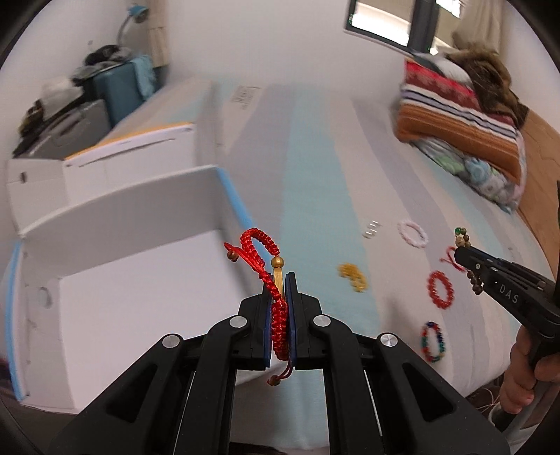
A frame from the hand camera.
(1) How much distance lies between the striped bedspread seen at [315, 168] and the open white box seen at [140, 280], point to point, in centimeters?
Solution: It comes to 43.5 cm.
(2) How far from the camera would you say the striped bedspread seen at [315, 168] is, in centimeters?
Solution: 50.0 cm from the camera.
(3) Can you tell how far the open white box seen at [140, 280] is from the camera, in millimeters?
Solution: Approximately 254 mm.
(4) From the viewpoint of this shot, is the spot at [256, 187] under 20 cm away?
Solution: No
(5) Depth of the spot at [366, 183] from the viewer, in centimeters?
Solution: Around 49.1 cm.
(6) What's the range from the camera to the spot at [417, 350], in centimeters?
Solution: Around 23.4 cm.
